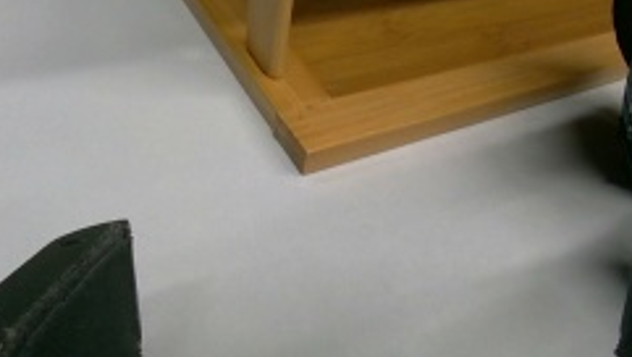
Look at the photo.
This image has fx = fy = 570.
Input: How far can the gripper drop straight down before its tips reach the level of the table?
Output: ~4.1 cm
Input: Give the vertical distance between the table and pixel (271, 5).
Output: ~3.1 cm
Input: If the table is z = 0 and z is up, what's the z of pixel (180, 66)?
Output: ~0.0 cm
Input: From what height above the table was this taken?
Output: ~12.8 cm
